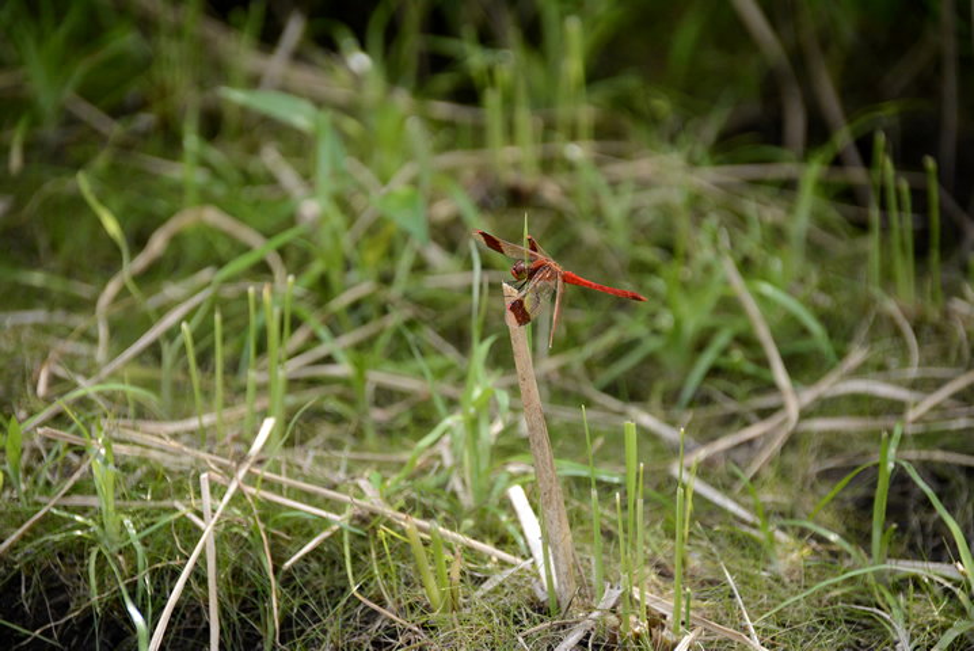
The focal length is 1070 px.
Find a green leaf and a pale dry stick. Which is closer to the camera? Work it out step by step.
Green leaf: pixel (276, 106), depth: about 42.9 cm
Pale dry stick: pixel (282, 480), depth: about 28.5 cm
Comparison: 28.5 < 42.9
Closer to the camera: pale dry stick
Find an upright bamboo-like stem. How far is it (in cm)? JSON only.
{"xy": [544, 467], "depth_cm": 24.7}
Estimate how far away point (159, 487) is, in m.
0.297
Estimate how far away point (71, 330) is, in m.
0.394
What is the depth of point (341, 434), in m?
0.358
